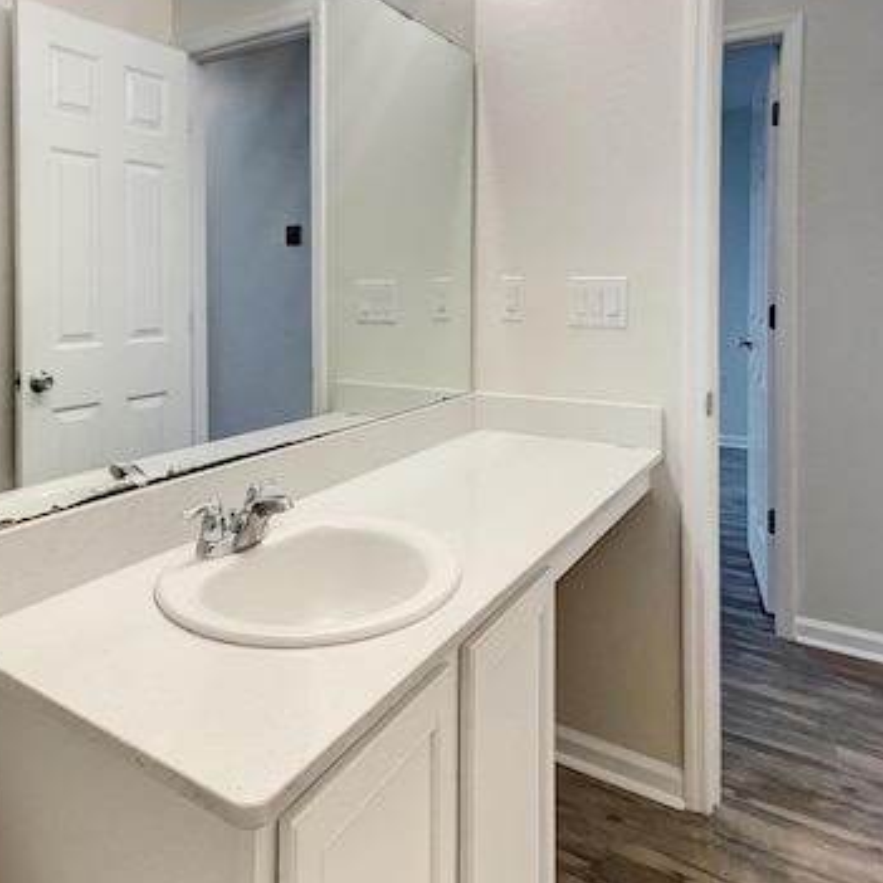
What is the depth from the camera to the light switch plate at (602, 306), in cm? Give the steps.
Edge pixels: (569, 302), (628, 303)
Physical size across the view ≈ 13.8 cm
Apparent size = √((628 − 569)² + (303 − 302)²) = 59 px
Focal length ≈ 870 px
Depth = focal length × physical size ÷ apparent size = 870 × 13.8 ÷ 59 = 203.5 cm
